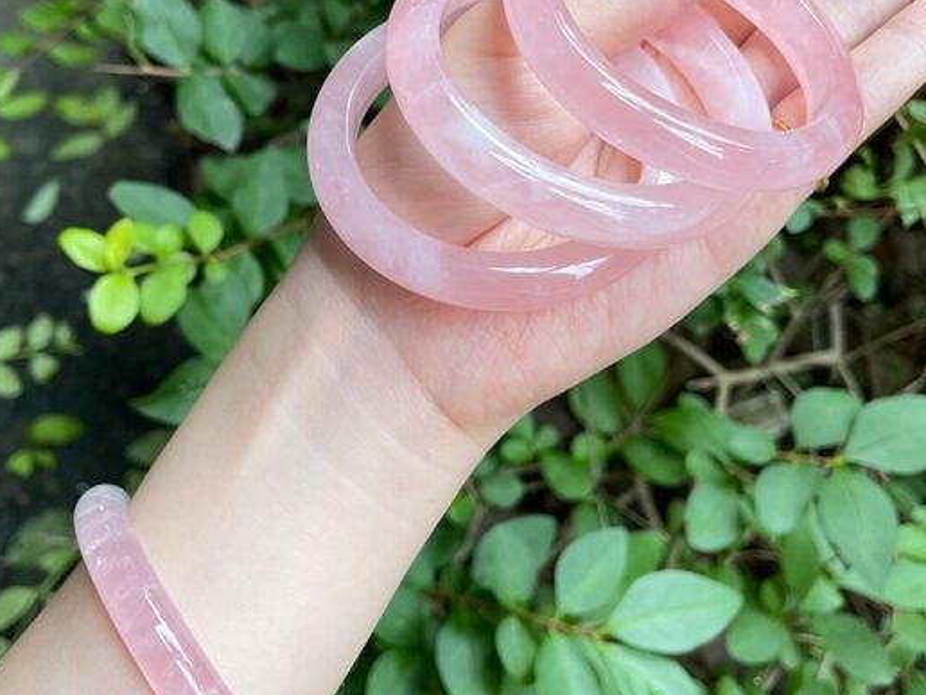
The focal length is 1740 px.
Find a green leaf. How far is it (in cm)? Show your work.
Pixel: (673, 611)
Edges: (607, 624), (742, 600)
Apparent size = sqrt((742 - 607)**2 + (624 - 600)**2) = 137 px
True size ~ 3.8 cm
Distance from the camera = focal length * true size / apparent size = 1740 * 3.8 / 137 = 48.3 cm
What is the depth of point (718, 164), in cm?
45.0
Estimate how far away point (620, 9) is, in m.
0.477
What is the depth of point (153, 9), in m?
0.560
